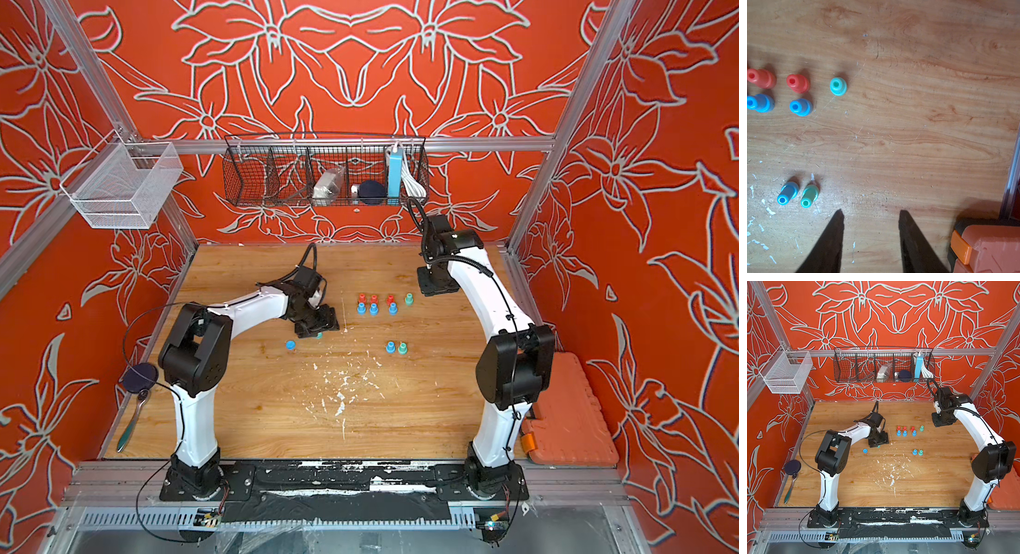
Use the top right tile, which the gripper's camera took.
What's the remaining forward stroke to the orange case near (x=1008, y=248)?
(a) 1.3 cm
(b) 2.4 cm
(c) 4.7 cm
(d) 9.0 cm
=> (d) 9.0 cm
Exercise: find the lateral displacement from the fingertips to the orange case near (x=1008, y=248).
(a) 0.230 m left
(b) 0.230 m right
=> (b) 0.230 m right
